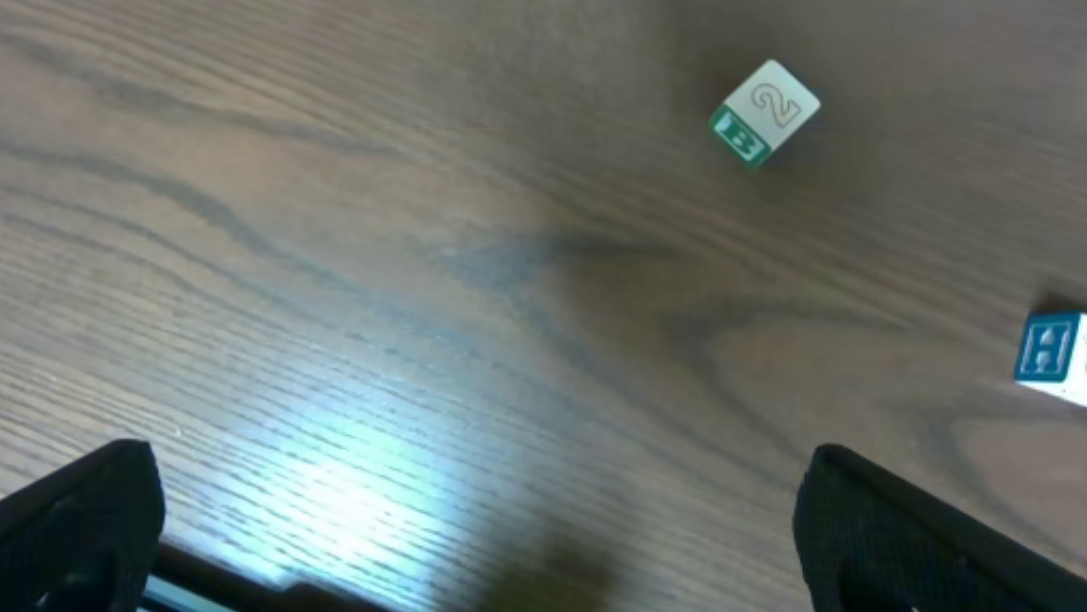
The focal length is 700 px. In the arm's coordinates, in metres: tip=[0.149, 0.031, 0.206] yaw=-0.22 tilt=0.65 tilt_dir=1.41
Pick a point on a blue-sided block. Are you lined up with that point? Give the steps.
Blue-sided block: at (1049, 332)
Where the gripper would land if it went straight down: (487, 403)
Offset right in the picture ~ 0.236 m
Offset up in the picture ~ 0.032 m
Picture right, in the arm's axes = (cos(yaw), sin(yaw)) = (cos(-0.22), sin(-0.22)) = (0.976, -0.218)
Picture up, in the arm's axes = (-sin(yaw), cos(yaw)) = (0.218, 0.976)
Move = offset right * picture right + offset up * picture up = 0.236 * (0.976, -0.218) + 0.032 * (0.218, 0.976) = (0.237, -0.020) m
Goal = tip + move = (0.149, 0.031) + (0.237, -0.020) = (0.386, 0.011) m
Distance to move = sqrt(0.237**2 + (-0.020)**2) = 0.238 m
Lined up (within 0.02 m)? 0.238 >= 0.02, so no
